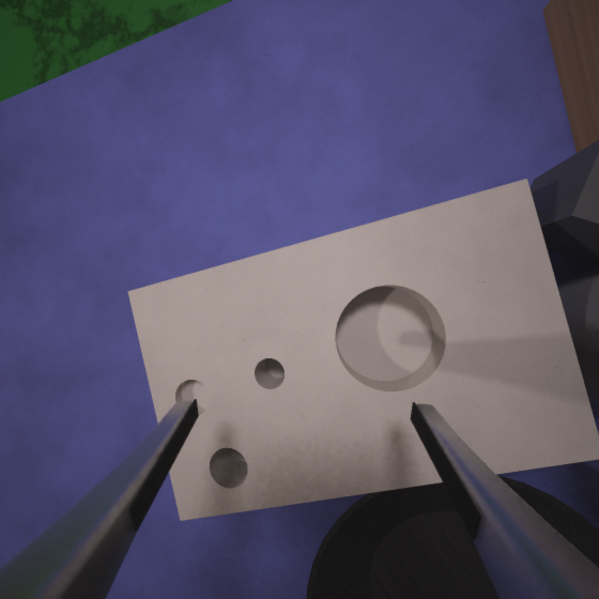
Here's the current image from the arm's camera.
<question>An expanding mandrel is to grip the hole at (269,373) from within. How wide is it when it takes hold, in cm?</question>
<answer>1.5 cm</answer>
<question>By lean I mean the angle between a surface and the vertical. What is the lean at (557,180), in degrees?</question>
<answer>0 deg</answer>
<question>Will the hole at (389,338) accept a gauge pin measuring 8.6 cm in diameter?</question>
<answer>nope</answer>
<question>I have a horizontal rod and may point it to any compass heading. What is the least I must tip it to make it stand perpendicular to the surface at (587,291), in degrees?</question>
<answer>1 deg</answer>
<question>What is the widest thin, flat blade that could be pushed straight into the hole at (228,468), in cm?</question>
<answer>2.0 cm</answer>
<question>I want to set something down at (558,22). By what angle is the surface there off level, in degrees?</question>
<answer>90 deg</answer>
